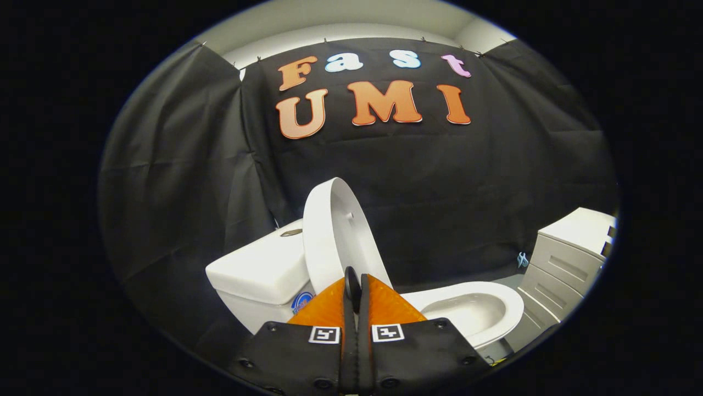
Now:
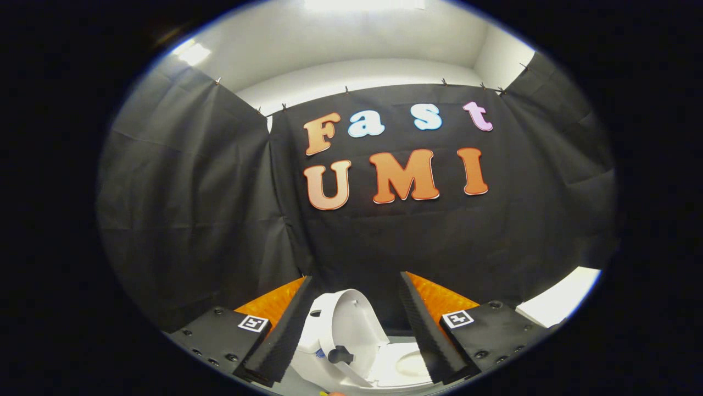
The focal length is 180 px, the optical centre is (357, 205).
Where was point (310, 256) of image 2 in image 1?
[283, 198]
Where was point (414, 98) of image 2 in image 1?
[393, 46]
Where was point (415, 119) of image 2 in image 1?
[394, 59]
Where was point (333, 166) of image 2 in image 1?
[308, 95]
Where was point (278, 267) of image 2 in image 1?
[246, 210]
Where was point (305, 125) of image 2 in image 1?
[280, 68]
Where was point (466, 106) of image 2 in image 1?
[444, 57]
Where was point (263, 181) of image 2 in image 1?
[232, 120]
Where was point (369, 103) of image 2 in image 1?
[347, 48]
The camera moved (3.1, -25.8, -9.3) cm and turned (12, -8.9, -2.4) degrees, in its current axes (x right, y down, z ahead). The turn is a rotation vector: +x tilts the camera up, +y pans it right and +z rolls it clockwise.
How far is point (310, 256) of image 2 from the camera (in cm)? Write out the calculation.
In image 1: (283, 198)
Lens distortion: too large to triangulate
Estimated depth: about 117.7 cm
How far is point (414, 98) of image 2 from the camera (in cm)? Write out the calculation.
In image 1: (393, 46)
Lens distortion: too large to triangulate
Estimated depth: about 99.9 cm
